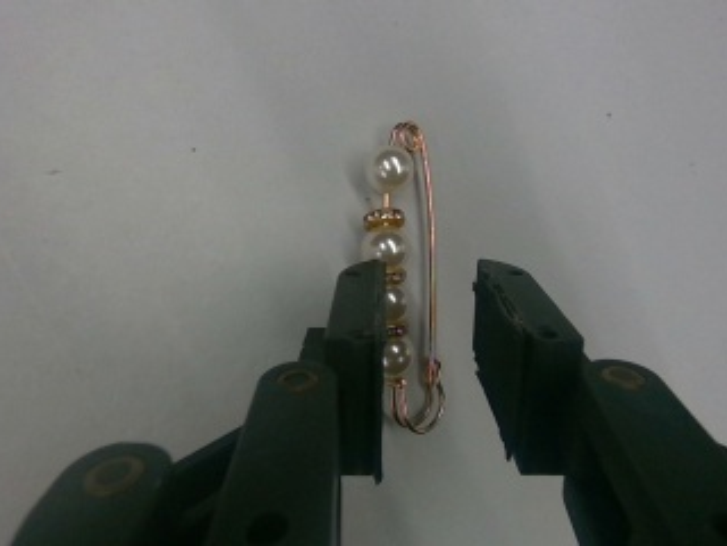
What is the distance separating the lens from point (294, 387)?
0.225 feet

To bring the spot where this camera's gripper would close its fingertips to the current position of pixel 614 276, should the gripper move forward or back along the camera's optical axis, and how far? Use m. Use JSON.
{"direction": "forward", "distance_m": 0.027}

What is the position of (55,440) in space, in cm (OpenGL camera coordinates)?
(-6.6, -3.6, -10.9)

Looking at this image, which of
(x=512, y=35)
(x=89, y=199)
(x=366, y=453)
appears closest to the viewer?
(x=366, y=453)

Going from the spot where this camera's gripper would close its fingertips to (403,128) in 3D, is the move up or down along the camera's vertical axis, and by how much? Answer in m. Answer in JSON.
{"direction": "up", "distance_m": 0.041}

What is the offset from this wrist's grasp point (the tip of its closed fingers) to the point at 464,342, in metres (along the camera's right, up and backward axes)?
(0.013, -0.012, -0.017)

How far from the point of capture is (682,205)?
0.143 m

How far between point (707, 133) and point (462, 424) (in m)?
0.114

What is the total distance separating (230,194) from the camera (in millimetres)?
116

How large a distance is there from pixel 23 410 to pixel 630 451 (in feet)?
0.378

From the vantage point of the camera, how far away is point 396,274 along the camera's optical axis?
11.5 cm

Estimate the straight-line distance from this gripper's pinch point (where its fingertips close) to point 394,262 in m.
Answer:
0.011

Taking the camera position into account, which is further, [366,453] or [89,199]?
[89,199]

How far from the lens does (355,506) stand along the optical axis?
124 mm

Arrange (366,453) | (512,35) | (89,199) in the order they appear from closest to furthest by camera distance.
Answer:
(366,453), (89,199), (512,35)

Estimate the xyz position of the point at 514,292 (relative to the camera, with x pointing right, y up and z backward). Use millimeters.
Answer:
(27, -3, -86)

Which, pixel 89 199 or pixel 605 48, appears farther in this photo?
pixel 605 48

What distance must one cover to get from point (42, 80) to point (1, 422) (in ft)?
0.237

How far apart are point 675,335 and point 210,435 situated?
134mm

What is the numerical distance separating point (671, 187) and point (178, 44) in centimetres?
13.9

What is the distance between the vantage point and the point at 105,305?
11.0 centimetres

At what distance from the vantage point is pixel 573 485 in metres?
0.069

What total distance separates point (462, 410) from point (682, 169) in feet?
0.319

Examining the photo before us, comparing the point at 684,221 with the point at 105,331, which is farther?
the point at 684,221

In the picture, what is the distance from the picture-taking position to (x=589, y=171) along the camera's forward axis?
0.136m

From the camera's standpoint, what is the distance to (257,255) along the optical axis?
11.7 centimetres

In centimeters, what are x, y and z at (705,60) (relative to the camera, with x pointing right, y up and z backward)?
(10.3, 6.4, -14.2)
